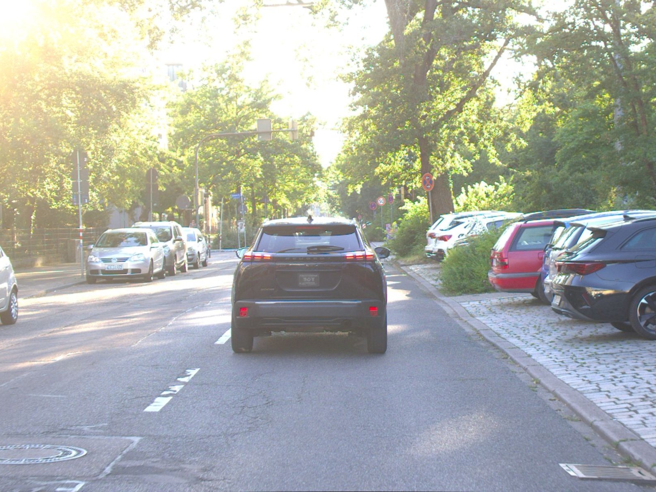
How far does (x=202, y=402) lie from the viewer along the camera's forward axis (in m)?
11.4

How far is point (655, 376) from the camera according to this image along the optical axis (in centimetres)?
1291

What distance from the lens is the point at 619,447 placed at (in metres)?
9.91

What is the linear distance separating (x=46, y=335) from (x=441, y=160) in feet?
96.5

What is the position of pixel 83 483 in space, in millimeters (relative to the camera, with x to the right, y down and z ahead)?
(-1379, 1331, 7963)

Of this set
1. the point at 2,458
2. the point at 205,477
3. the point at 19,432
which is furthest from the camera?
the point at 19,432

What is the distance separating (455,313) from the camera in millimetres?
23579

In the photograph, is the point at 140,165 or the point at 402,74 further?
the point at 140,165

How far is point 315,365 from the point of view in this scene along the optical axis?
14472 millimetres

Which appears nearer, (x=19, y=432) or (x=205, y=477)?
(x=205, y=477)

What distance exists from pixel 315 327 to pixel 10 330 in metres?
7.08

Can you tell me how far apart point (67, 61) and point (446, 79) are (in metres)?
11.6

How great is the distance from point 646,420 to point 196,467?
388cm

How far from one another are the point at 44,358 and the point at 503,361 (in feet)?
16.6

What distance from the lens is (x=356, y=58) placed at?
48.4 m

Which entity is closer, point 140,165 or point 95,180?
point 95,180

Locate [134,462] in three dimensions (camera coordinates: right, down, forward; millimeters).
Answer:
(-1187, 1318, 8631)

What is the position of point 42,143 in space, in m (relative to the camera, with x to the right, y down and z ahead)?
(-8.22, -2.94, 40.61)

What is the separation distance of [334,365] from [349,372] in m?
0.58

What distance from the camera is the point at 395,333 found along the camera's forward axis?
18.4m

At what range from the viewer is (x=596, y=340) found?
16.9 m

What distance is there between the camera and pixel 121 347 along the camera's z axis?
16.5 meters

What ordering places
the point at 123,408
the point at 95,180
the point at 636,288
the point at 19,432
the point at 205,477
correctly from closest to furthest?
the point at 205,477 < the point at 19,432 < the point at 123,408 < the point at 636,288 < the point at 95,180
